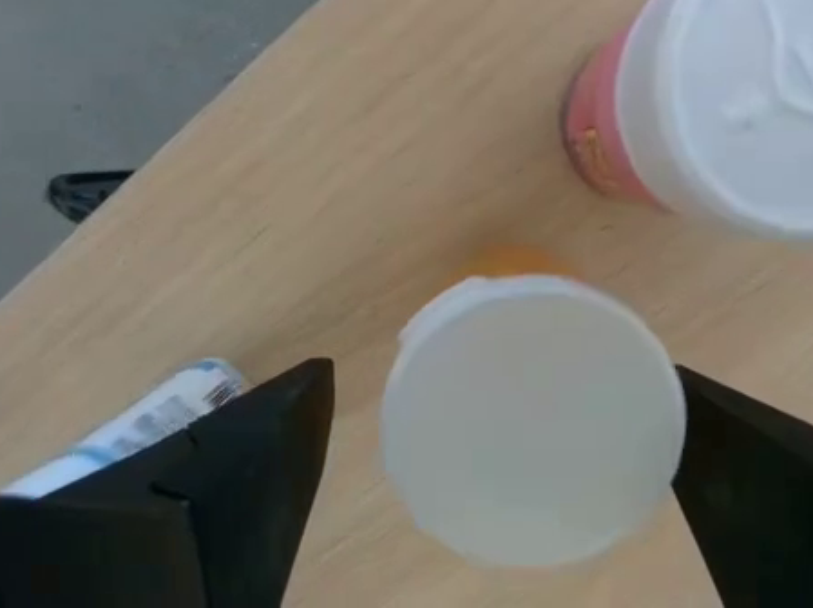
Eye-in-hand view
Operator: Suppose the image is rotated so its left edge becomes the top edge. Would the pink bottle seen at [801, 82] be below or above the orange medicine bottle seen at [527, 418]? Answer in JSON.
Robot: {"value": "below"}
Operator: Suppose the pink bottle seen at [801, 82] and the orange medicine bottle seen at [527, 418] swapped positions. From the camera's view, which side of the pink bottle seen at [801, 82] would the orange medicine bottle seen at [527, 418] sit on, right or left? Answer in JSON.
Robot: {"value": "right"}
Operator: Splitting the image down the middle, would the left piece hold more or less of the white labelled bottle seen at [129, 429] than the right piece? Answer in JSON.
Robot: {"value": "more"}
